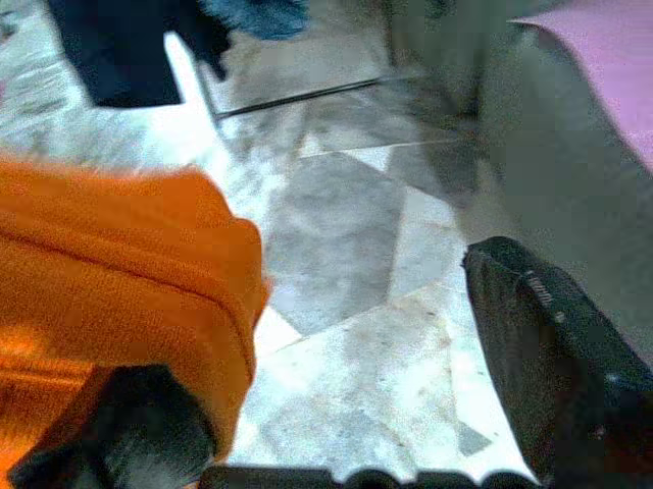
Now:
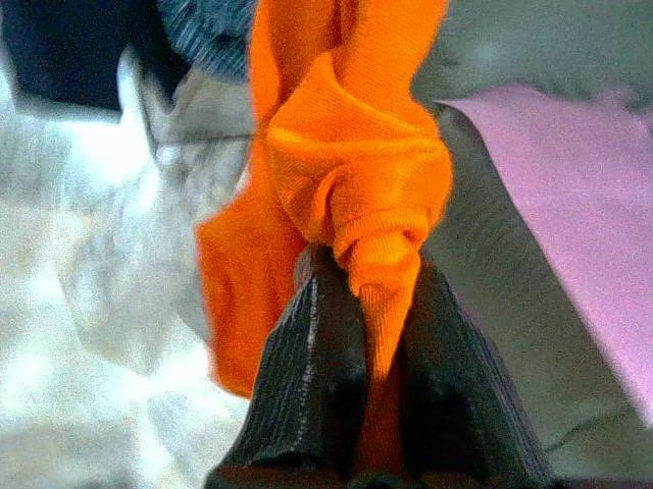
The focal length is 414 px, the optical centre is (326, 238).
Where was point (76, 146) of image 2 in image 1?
[147, 129]
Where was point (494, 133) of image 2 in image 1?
[593, 48]
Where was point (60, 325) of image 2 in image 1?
hidden
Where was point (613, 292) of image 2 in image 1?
out of view
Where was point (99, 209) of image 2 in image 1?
hidden
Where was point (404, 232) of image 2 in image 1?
moved
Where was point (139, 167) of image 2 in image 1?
[205, 143]
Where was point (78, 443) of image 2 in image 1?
hidden
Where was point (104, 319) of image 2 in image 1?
hidden
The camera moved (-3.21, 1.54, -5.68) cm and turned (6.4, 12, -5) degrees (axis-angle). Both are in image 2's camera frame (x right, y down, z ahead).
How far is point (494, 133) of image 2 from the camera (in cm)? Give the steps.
In image 1: (593, 48)
Lens distortion: small
Corrected for the turn = (593, 48) rotated by (-6.4, -12, 5) degrees = (487, 134)
Parallax in x = 487 − 494 = -7 px, too small to triangulate
Depth by eye ≈ 63.0 cm
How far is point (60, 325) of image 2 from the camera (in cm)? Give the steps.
In image 1: hidden, so can't triangulate
Depth by eye ≈ 79.0 cm
